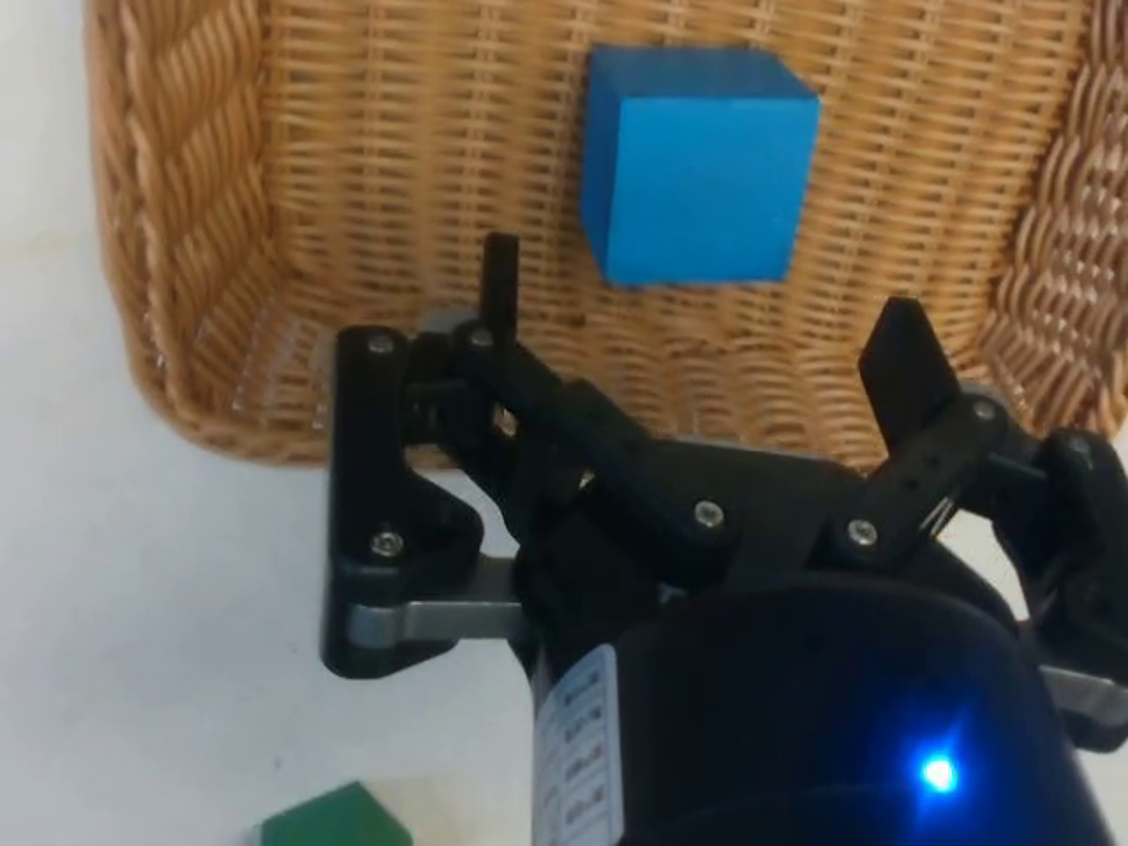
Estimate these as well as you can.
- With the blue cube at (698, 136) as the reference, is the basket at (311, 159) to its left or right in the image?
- left
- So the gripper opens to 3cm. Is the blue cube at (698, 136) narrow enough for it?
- no
